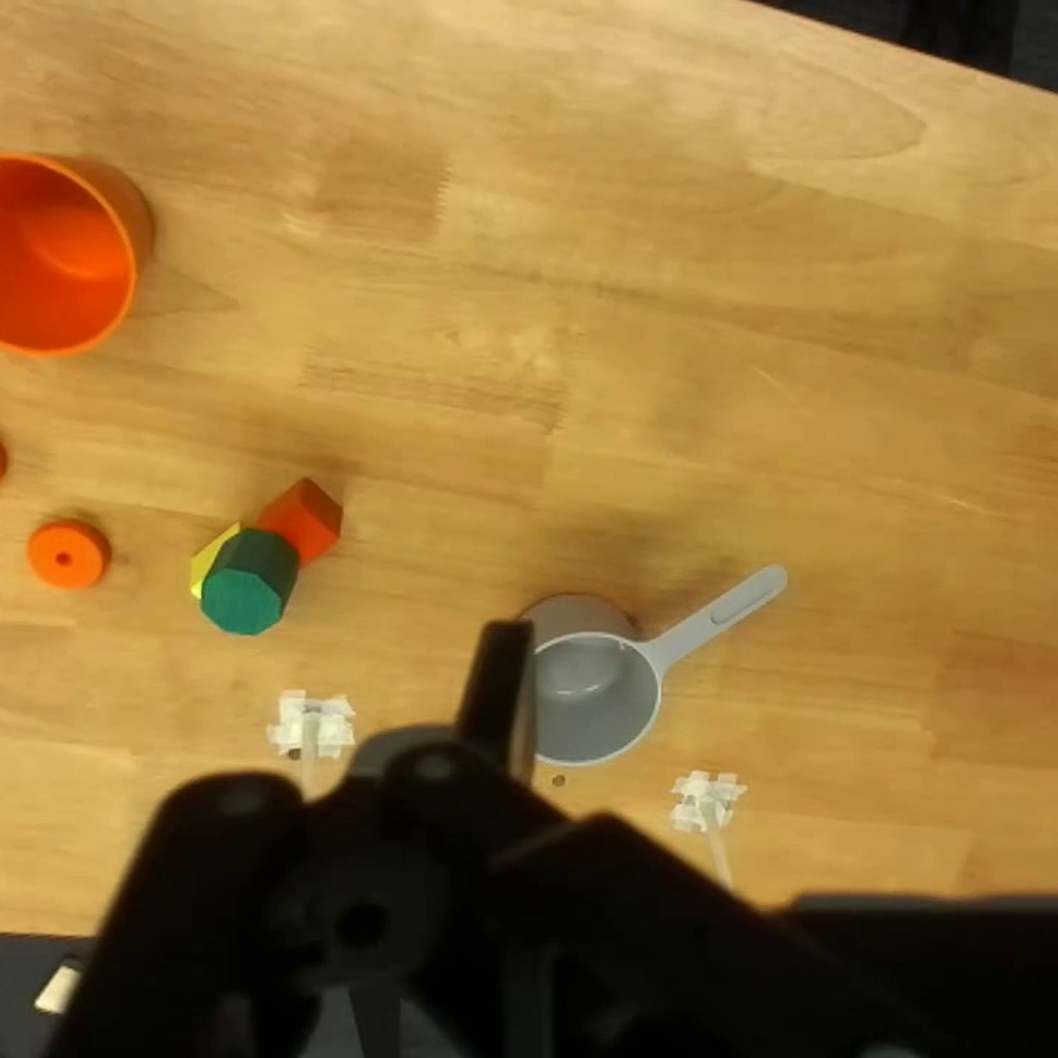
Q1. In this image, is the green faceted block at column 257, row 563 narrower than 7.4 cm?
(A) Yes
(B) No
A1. A

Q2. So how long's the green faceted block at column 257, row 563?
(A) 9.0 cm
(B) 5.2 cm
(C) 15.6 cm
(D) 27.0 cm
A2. B

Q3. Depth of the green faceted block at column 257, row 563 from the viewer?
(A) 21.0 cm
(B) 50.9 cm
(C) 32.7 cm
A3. B

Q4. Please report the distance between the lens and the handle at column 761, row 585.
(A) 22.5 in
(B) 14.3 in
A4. A

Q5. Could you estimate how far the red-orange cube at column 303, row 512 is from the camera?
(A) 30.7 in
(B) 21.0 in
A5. B

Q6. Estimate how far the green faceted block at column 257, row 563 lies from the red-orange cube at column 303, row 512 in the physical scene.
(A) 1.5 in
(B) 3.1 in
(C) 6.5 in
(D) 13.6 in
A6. A

